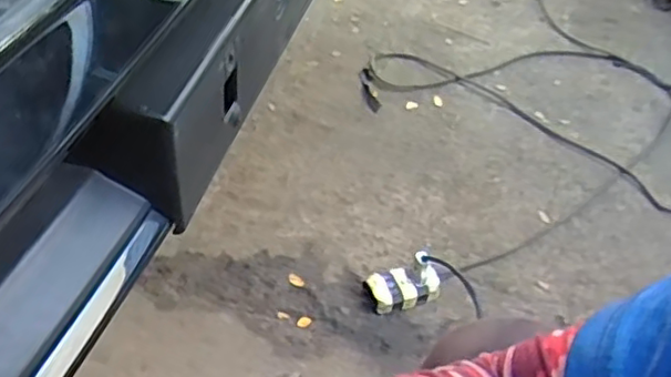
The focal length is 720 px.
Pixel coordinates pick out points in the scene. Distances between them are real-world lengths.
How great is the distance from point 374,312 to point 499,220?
0.803 ft

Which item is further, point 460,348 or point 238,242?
point 238,242

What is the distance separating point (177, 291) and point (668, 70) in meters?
0.940

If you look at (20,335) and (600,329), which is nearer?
(600,329)

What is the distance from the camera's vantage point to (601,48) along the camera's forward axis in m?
1.332

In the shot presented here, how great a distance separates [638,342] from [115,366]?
66.3cm

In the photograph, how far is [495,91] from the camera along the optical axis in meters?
1.206

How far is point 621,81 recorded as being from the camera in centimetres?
124.2

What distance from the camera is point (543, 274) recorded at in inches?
37.46

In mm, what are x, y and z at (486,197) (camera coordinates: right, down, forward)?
(219, 14, 1042)

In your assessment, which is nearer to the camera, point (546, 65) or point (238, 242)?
point (238, 242)

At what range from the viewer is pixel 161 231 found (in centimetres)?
40.3

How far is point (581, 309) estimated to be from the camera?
92.7 cm

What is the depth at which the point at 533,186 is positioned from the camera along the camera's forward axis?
1058 millimetres

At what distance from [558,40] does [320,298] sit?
0.731 metres

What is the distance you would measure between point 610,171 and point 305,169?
46.8cm

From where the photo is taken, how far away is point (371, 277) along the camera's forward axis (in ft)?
2.926

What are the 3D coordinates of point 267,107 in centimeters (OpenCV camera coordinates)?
(-10.7, -12.8, 113.4)

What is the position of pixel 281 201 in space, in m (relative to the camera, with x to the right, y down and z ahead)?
(-0.075, 0.018, 1.008)

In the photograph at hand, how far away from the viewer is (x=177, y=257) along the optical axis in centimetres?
92.1

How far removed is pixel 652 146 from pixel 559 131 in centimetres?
15.0

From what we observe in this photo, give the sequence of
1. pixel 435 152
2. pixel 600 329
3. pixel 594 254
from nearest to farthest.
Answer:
pixel 600 329 → pixel 594 254 → pixel 435 152

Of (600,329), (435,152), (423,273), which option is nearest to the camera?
(600,329)
